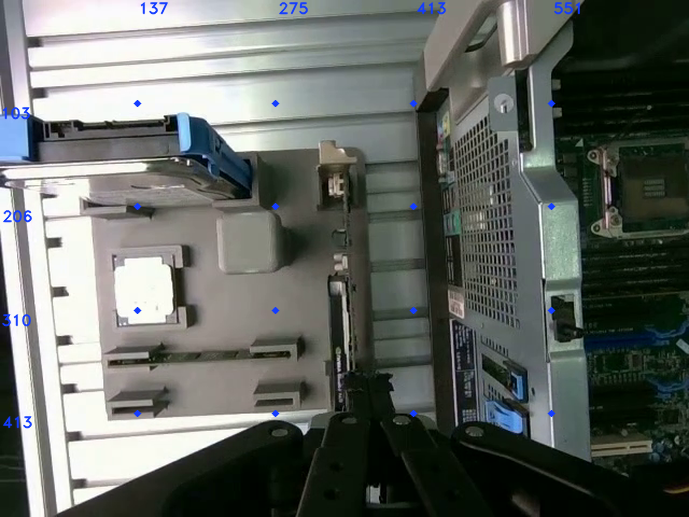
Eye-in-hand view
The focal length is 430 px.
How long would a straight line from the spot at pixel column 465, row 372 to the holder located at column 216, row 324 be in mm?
200 millimetres

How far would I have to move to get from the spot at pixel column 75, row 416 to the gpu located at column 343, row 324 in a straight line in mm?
254 millimetres

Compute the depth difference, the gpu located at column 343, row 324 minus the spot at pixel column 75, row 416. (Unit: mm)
-85 millimetres

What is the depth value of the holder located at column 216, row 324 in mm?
338 millimetres

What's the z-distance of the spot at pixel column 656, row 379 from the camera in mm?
331 millimetres

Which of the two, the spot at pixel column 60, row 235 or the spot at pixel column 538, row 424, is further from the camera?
the spot at pixel column 60, row 235

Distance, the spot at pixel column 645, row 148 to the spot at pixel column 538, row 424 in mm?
257 millimetres

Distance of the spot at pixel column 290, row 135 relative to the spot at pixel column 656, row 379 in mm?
350 millimetres

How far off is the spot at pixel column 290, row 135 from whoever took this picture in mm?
341 millimetres

